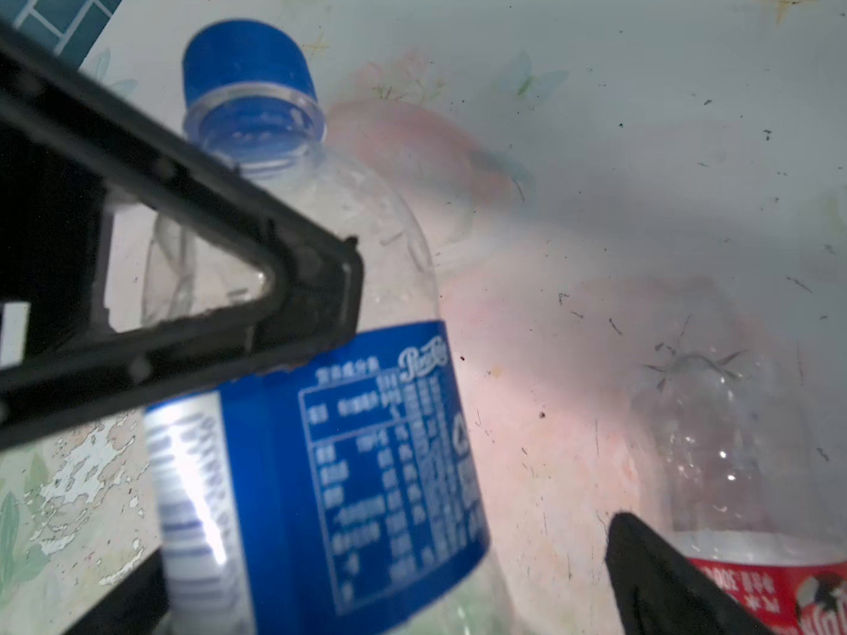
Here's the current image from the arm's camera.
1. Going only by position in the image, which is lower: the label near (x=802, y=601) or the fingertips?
the label near (x=802, y=601)
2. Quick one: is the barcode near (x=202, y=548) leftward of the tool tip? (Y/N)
Y
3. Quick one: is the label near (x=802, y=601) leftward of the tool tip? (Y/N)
N
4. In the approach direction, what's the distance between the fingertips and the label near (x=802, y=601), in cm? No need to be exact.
1cm
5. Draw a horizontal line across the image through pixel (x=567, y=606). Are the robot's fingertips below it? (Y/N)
N
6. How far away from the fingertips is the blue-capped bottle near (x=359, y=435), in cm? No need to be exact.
5cm
